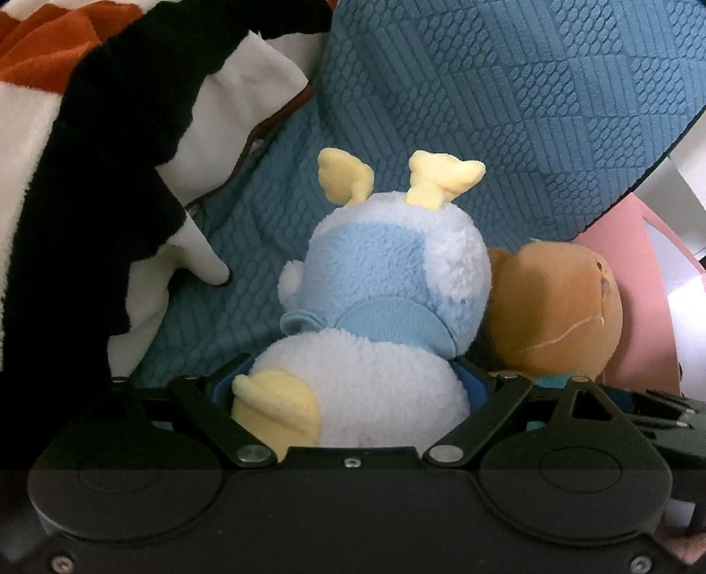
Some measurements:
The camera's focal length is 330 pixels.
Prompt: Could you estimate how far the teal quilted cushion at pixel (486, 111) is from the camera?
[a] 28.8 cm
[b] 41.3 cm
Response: [a] 28.8 cm

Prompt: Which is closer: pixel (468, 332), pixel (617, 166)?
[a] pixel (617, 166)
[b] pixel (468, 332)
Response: [b] pixel (468, 332)

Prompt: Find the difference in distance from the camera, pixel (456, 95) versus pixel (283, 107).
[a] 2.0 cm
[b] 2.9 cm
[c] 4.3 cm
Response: [c] 4.3 cm

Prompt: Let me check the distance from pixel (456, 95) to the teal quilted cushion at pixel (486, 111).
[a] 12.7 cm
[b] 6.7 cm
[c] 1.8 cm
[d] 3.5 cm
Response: [d] 3.5 cm

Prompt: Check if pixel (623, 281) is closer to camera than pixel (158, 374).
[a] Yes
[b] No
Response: [b] No

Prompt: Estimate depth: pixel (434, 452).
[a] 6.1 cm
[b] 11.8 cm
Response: [a] 6.1 cm

